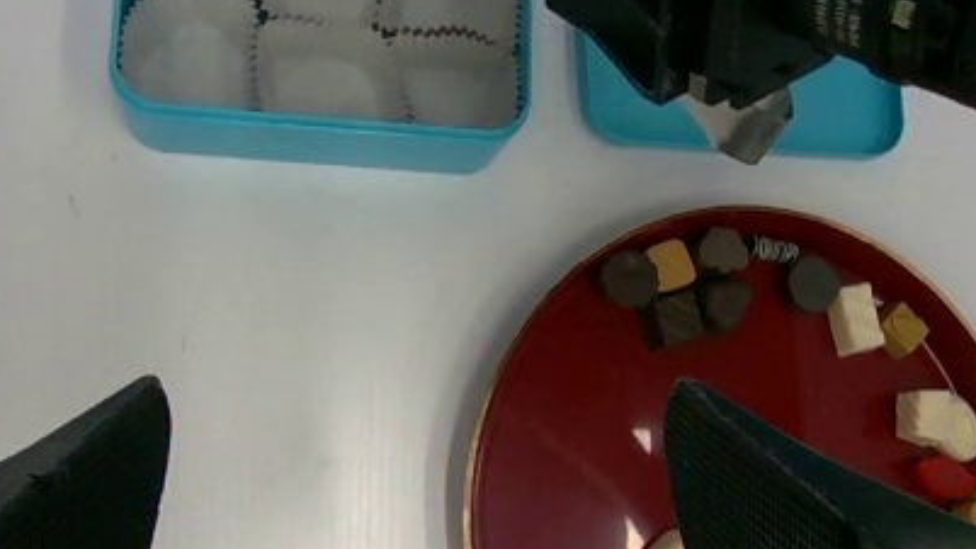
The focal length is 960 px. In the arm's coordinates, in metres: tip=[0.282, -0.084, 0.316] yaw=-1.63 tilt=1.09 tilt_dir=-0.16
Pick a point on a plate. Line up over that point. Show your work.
Plate: at (566, 506)
Spot straight below the gripper: (298, 455)
Offset right in the picture ~ 0.127 m
Offset up in the picture ~ -0.025 m
Picture right, in the arm's axes = (cos(yaw), sin(yaw)) = (cos(-1.63), sin(-1.63)) = (-0.059, -0.998)
Picture up, in the arm's axes = (-sin(yaw), cos(yaw)) = (0.998, -0.059)
Move = offset right * picture right + offset up * picture up = 0.127 * (-0.059, -0.998) + (-0.025) * (0.998, -0.059) = (-0.032, -0.125) m
Goal = tip + move = (0.282, -0.084) + (-0.032, -0.125) = (0.250, -0.209) m
Length of the move = sqrt((-0.032)**2 + (-0.125)**2) = 0.129 m
Already lined up (within 0.02 m)? 0.129 >= 0.02, so no
